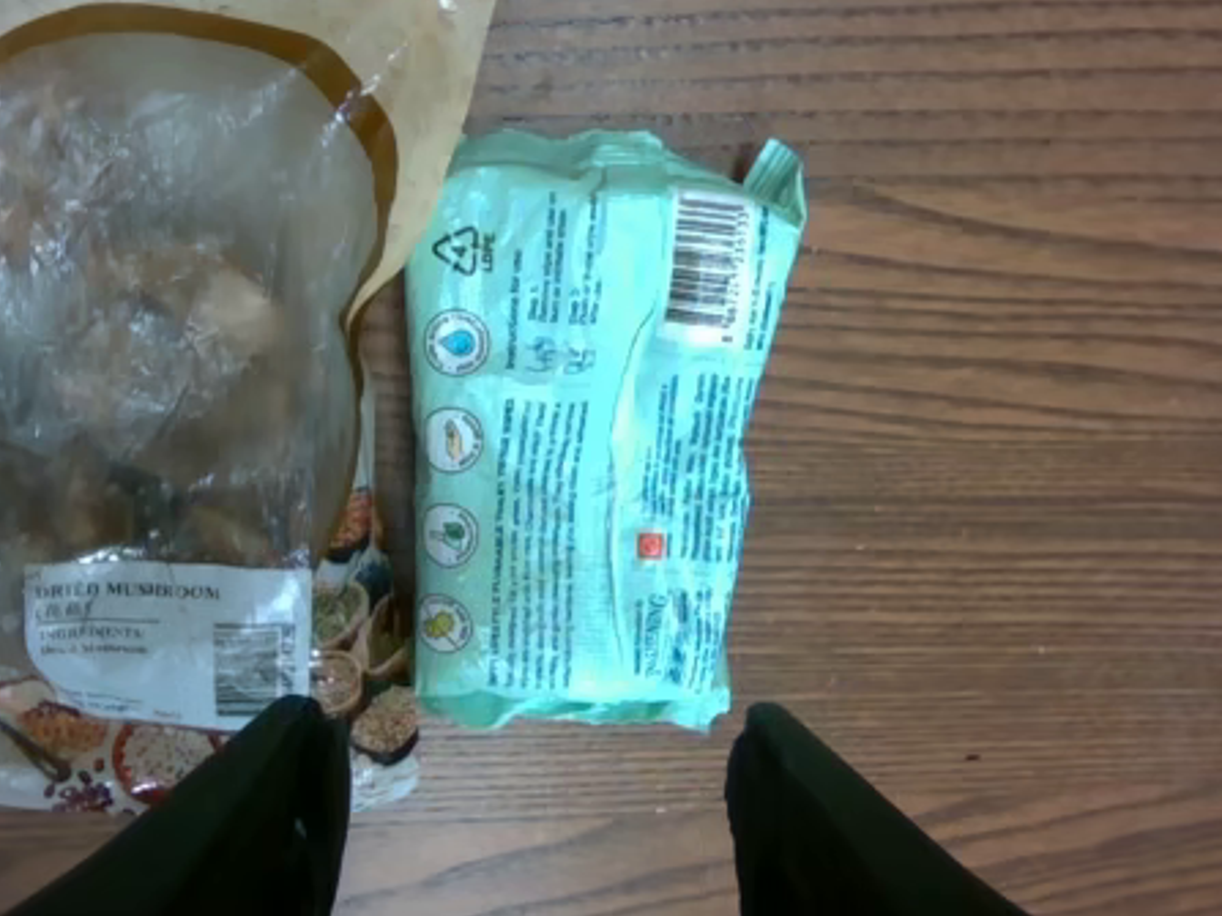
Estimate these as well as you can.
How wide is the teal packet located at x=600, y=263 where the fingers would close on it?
About 0.063 meters
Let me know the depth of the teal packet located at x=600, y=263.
About 0.169 meters
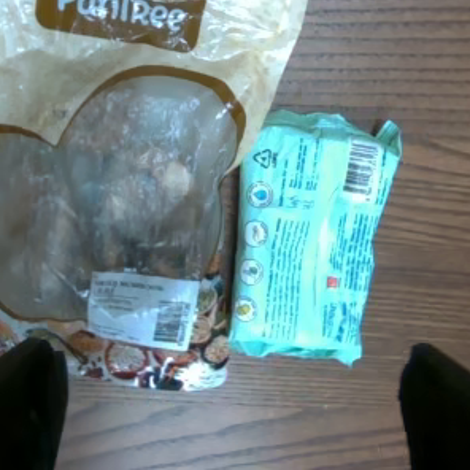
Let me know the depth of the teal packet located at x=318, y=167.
About 0.248 meters
